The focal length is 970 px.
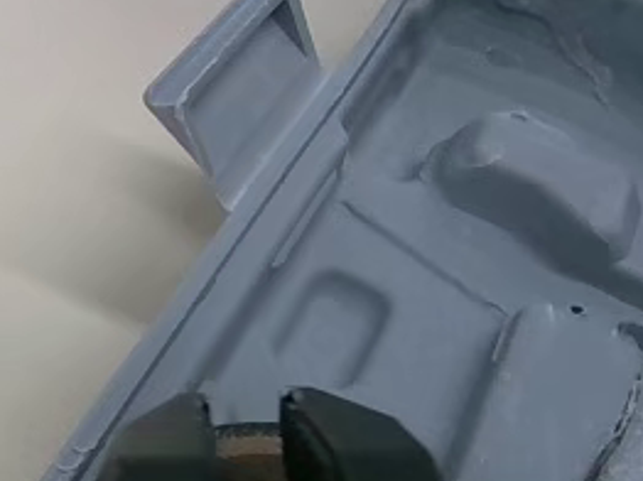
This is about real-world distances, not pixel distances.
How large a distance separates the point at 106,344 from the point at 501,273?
66mm

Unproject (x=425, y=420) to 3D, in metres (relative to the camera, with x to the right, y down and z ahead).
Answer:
(0.014, 0.026, 0.137)

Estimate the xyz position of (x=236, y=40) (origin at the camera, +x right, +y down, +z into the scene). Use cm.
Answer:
(-1.3, -3.0, 14.8)

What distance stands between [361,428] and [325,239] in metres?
0.072

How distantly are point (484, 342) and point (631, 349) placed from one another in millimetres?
24

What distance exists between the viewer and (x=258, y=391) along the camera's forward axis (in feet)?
0.434

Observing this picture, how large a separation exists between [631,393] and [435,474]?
8.0cm

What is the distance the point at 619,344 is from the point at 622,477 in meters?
0.024

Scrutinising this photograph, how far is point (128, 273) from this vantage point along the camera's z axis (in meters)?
0.144

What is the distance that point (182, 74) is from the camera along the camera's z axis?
0.140 metres

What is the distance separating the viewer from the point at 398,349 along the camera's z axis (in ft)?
0.476

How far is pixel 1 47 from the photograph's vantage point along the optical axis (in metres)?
0.176

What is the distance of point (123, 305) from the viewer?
0.457 ft

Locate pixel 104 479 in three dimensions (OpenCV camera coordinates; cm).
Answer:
(-1.8, 2.0, 7.6)

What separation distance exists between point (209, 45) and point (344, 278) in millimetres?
41

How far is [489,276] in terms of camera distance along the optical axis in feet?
0.525

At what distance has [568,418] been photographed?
140 millimetres

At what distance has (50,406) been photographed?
0.125 metres
